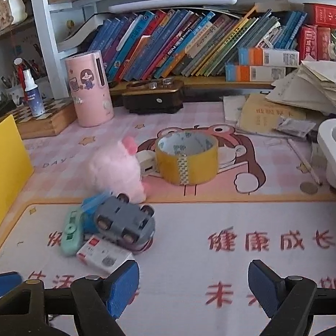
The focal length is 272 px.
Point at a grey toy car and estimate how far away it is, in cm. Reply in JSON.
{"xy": [126, 222], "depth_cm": 25.7}
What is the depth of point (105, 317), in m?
0.07
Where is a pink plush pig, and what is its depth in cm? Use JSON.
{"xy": [118, 174], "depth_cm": 29.6}
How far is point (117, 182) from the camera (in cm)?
29.7
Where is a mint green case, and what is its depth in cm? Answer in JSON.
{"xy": [72, 233], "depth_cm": 28.6}
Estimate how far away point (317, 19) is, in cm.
51.8
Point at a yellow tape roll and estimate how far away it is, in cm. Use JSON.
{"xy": [187, 159], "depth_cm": 33.5}
